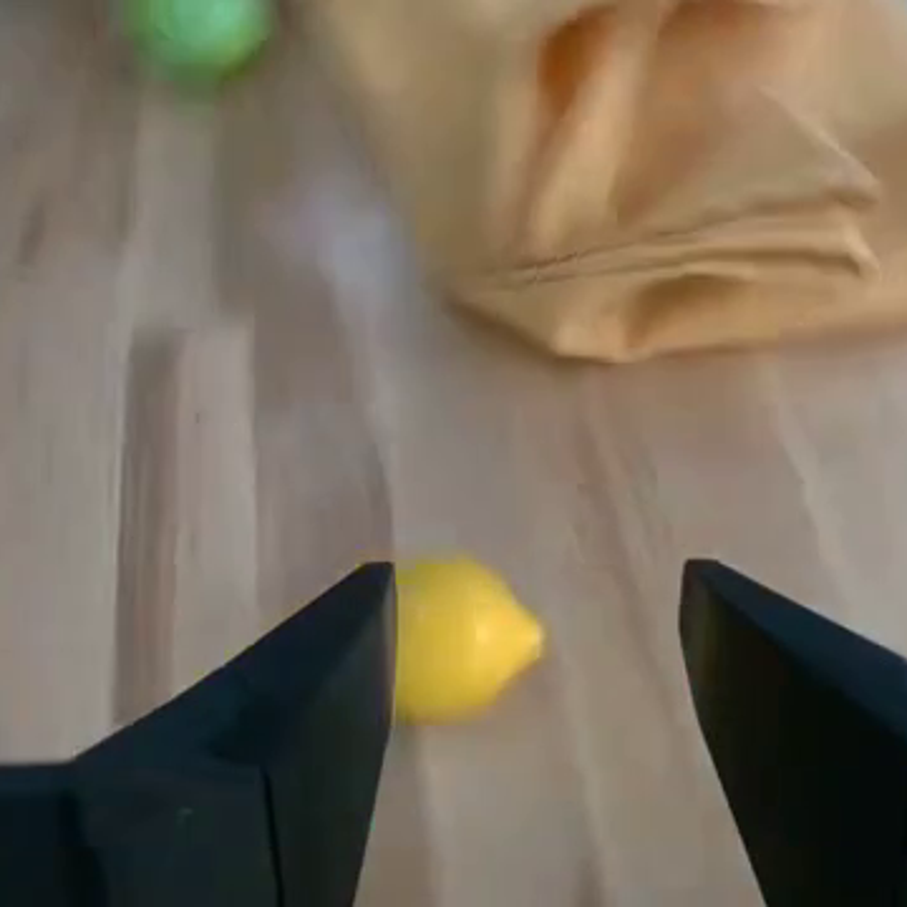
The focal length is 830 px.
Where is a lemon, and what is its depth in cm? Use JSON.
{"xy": [462, 638], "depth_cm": 21.7}
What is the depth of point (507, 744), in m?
0.237
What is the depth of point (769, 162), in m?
0.268
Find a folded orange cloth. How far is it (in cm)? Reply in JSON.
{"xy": [759, 177], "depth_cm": 26.6}
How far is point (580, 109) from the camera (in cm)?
28.8
